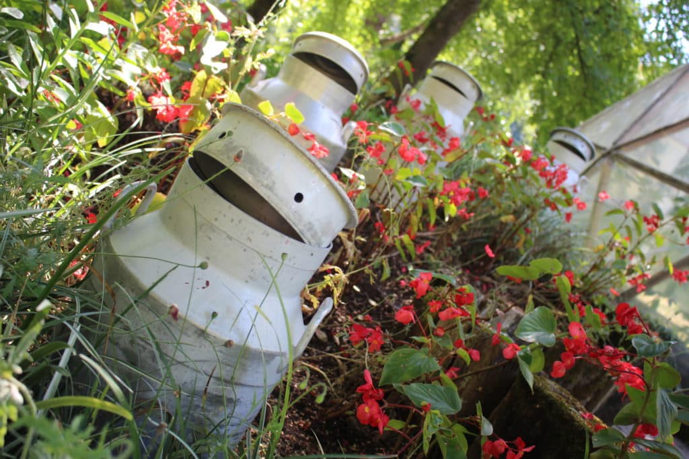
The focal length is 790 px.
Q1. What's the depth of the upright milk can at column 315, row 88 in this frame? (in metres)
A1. Somewhere near 1.78 m.

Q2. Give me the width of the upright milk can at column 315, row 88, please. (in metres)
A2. About 0.31 m.

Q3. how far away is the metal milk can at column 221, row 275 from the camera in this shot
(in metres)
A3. About 1.12 m.

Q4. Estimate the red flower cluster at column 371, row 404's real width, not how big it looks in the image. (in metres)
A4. 0.04 m or so.

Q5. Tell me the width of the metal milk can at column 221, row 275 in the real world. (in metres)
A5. I'd estimate 0.32 m.

